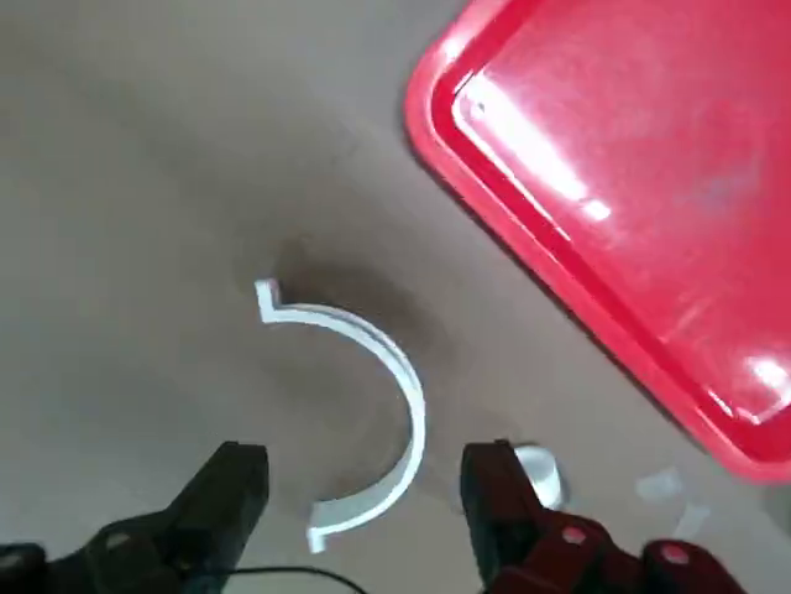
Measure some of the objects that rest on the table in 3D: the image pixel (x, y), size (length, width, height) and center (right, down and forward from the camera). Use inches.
1. white curved bracket: [328, 517]; [8.2, 3.6, 0.9]; [-1.0, 3.4, 12.3] in

